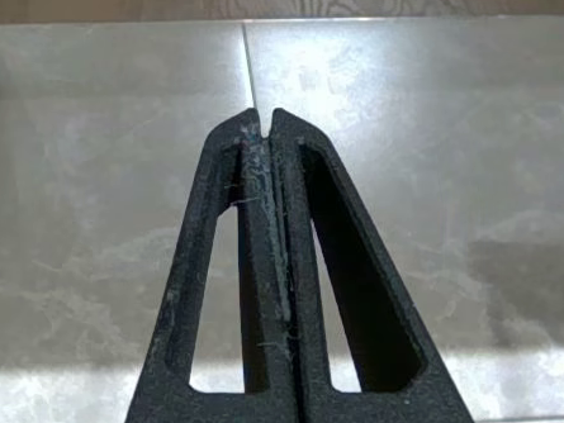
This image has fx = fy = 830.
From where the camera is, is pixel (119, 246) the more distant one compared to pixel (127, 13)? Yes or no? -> No.
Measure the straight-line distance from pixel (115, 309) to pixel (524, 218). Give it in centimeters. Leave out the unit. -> 50.2
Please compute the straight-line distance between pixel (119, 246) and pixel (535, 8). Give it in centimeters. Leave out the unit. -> 77.8
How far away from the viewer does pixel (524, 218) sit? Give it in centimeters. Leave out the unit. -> 103.3
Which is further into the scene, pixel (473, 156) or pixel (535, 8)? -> pixel (535, 8)
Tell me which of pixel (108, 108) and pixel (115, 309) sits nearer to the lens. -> pixel (115, 309)
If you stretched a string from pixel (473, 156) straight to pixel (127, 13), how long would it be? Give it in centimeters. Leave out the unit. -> 53.7
